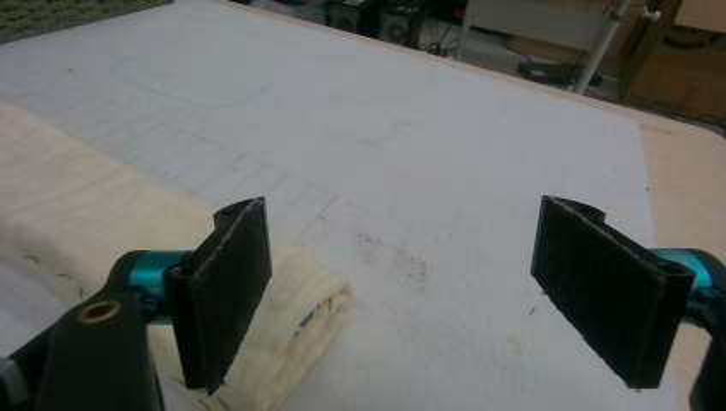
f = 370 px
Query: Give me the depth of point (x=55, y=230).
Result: roughly 17.4 cm
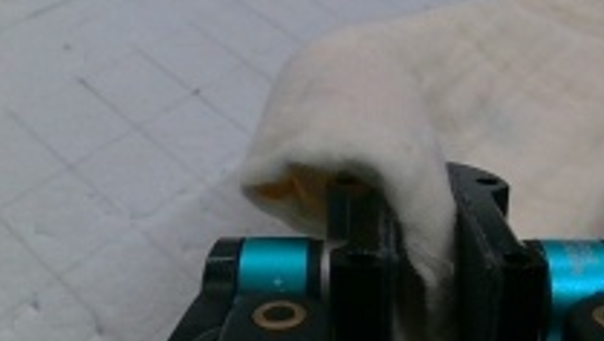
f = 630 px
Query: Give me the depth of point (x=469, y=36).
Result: roughly 18.5 cm
